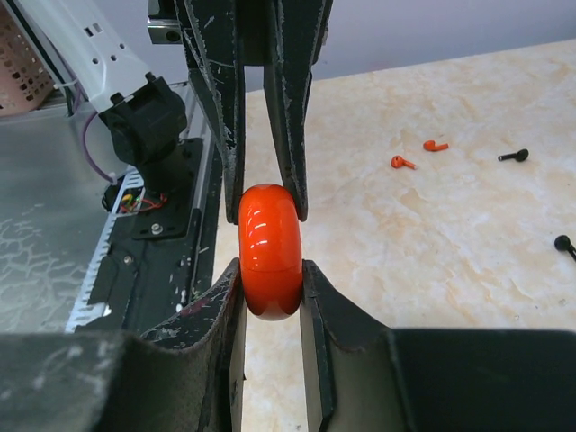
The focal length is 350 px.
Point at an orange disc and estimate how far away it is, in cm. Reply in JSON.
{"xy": [268, 229], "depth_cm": 11.3}
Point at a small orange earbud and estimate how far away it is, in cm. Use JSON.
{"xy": [397, 162], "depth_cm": 46.3}
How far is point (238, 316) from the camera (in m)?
0.103
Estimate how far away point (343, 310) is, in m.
0.092
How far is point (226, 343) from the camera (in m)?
0.083
